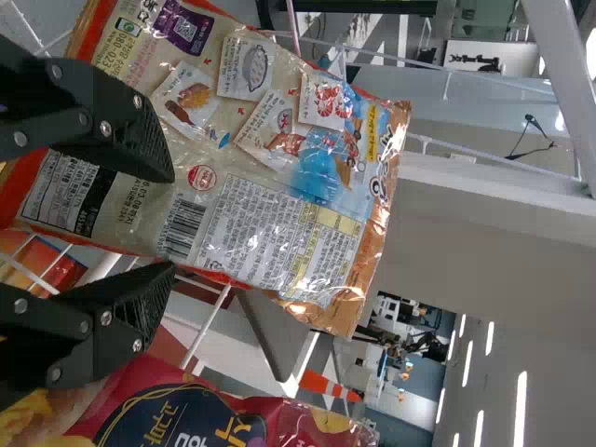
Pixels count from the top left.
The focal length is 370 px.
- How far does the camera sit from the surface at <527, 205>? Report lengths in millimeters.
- 249 mm
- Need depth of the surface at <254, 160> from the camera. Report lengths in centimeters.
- 21.0 cm
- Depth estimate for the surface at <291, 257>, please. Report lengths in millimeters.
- 210 mm
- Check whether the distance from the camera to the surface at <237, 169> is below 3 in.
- no
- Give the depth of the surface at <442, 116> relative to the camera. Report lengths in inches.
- 72.9 in
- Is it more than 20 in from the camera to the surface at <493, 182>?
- no
